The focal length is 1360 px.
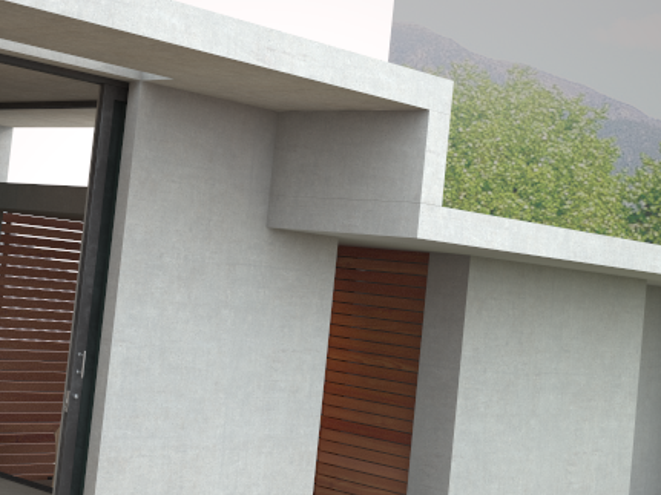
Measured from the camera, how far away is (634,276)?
567 inches

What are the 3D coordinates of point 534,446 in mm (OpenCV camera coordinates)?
(2007, 1962, 13668)

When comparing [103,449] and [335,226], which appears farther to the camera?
[335,226]

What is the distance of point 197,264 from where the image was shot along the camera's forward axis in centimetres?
1011

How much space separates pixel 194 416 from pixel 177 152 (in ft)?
6.50

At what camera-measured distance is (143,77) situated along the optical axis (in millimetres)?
9573

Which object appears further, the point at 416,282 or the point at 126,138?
the point at 416,282

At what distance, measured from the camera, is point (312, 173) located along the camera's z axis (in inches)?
408

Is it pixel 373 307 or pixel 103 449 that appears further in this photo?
pixel 373 307

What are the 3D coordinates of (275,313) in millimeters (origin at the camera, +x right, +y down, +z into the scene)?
(-441, 519, 10775)

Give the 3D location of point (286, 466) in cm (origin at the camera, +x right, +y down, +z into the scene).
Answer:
(-36, 175, 1098)

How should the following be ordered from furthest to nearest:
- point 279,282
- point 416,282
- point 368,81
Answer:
point 416,282, point 279,282, point 368,81

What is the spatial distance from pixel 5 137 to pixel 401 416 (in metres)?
5.16

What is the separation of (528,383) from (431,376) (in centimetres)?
119

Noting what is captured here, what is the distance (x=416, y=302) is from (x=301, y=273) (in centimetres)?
265

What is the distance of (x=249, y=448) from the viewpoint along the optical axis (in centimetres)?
1065

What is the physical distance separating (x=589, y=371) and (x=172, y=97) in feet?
21.0

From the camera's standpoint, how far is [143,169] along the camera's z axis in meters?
9.66

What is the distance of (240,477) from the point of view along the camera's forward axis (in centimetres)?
1059

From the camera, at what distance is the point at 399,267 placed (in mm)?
13544

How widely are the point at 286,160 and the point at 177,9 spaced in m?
2.87

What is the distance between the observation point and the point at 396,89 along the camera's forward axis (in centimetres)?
937

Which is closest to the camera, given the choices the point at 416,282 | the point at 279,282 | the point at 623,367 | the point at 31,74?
the point at 31,74
